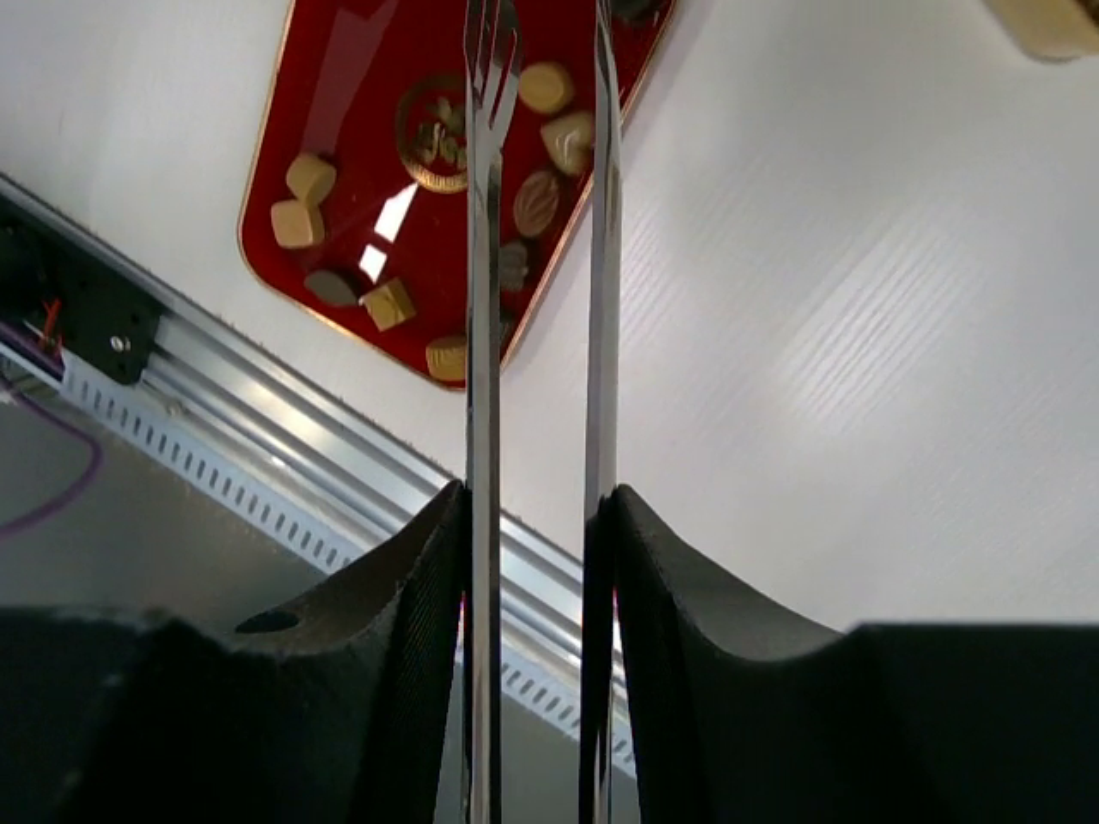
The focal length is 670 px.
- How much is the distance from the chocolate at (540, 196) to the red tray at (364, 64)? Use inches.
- 4.4 inches.
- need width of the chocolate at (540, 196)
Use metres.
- 0.022 metres.
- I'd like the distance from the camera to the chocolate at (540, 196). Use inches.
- 12.7 inches.
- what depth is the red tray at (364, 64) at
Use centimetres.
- 33.2 centimetres.
